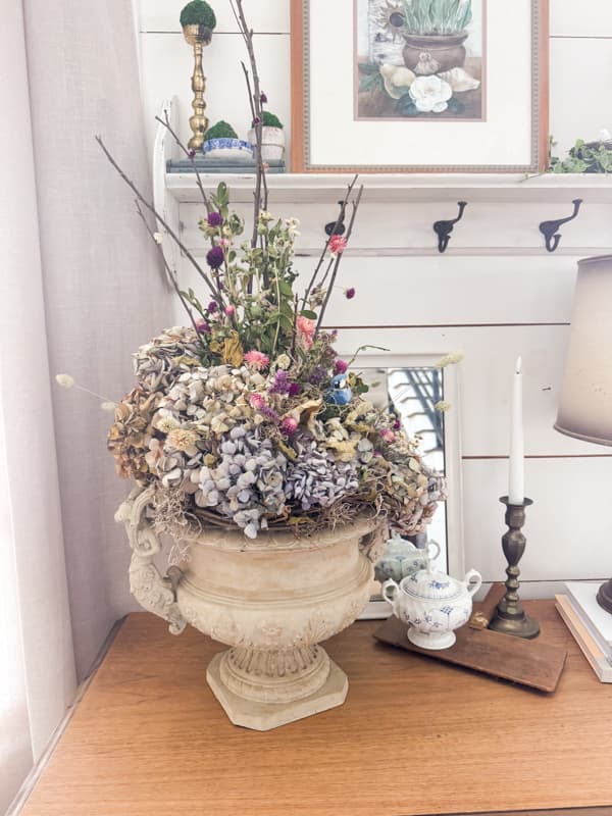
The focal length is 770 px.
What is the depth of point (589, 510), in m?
1.479
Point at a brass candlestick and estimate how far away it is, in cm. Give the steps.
Location: (511, 599)
Endpoints: (506, 496), (514, 634)
Apparent size = sqrt((514 - 506)^2 + (634 - 496)^2) = 138 px
Real size: about 23.4 cm
Depth = focal length * real size / apparent size = 770 * 23.4 / 138 = 130.6 cm
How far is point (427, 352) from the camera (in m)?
1.424
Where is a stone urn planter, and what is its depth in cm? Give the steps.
Location: (261, 608)
Endpoints: (116, 518), (345, 675)
Apparent size = sqrt((345 - 116)^2 + (675 - 518)^2) = 278 px
Real size: about 38.6 cm
Depth = focal length * real size / apparent size = 770 * 38.6 / 278 = 106.9 cm
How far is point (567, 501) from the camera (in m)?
1.474
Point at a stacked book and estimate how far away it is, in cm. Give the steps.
Location: (221, 165)
Endpoints: (166, 165), (284, 166)
Apparent size = sqrt((284 - 166)^2 + (166 - 165)^2) = 118 px
Real size: about 19.5 cm
Depth = focal length * real size / apparent size = 770 * 19.5 / 118 = 127.2 cm
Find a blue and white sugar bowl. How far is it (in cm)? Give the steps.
Location: (432, 605)
Endpoints: (392, 608), (471, 601)
Apparent size = sqrt((471 - 392)^2 + (608 - 601)^2) = 79 px
Real size: about 12.7 cm
Depth = focal length * real size / apparent size = 770 * 12.7 / 79 = 123.8 cm
